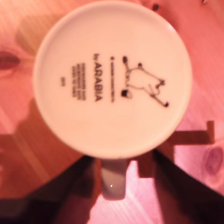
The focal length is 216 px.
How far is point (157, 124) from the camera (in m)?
0.091
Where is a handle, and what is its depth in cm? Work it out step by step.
Position in the image: (112, 178)
Edge pixels: (101, 179), (125, 179)
Apparent span = 125 - 101 = 24 px
Physical span: about 1.3 cm
Distance from the camera = focal length * physical span / apparent span = 216 * 1.3 / 24 = 11.7 cm
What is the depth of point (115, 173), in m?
0.114
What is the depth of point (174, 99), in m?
0.091
